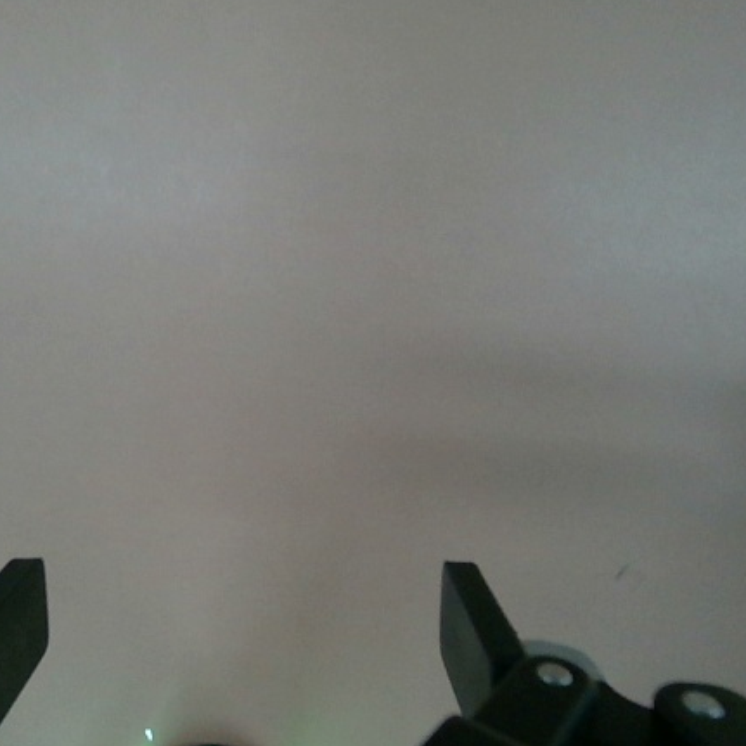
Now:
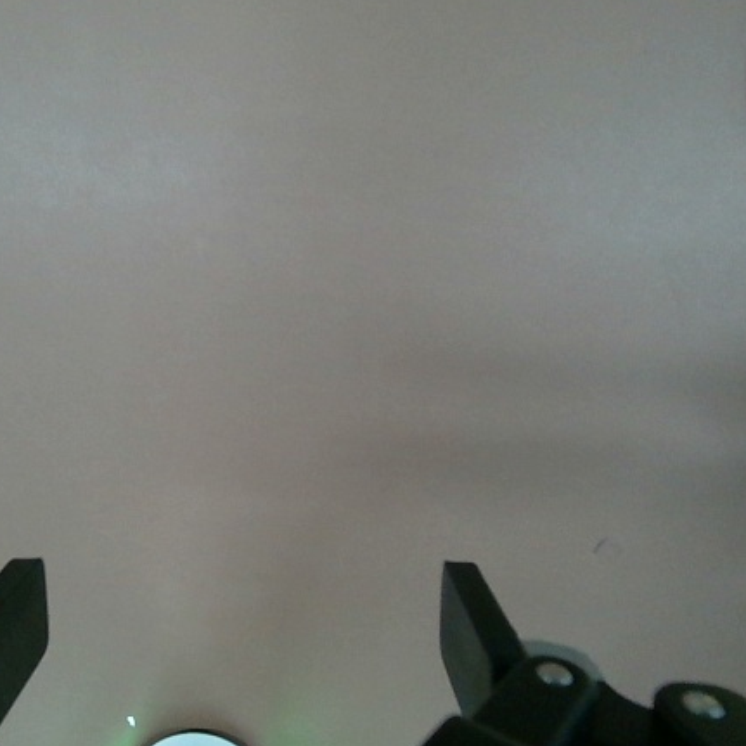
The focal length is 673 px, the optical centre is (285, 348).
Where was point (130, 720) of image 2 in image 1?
[147, 734]
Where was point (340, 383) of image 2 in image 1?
[360, 404]
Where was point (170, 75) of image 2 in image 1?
[197, 99]
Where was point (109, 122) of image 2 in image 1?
[137, 144]
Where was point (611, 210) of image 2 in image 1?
[636, 236]
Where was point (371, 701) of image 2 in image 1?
[386, 722]
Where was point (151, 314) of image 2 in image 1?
[174, 333]
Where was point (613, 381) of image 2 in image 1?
[636, 408]
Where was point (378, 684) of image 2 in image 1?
[393, 705]
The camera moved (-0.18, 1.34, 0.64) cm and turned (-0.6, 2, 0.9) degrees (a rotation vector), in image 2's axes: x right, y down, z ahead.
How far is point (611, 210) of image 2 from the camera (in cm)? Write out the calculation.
Match in image 1: (636, 236)
Lens distortion: small
With the camera's turn undone = (636, 236) rotated by (0.6, -2, -0.9) degrees = (605, 226)
Disparity in y = 226 - 210 = 16 px
Pixels from centre = 226 - 348 = -122 px
Depth = (focal length × move down - pixels from centre × move ahead) / disparity = (673 × 1.34 - (-122) × 0.64) / 16 = (901.82 - (-78.08)) / 16 = 979.9 / 16 = 61.2 cm
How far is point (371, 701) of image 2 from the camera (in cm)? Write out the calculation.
Match in image 1: (386, 722)
Lens distortion: small
With the camera's turn undone = (386, 722) rotated by (0.6, -2, -0.9) degrees = (367, 710)
Disparity in y = 710 - 701 = 9 px, too small to triangulate
Depth by eye ≈ 70.1 cm
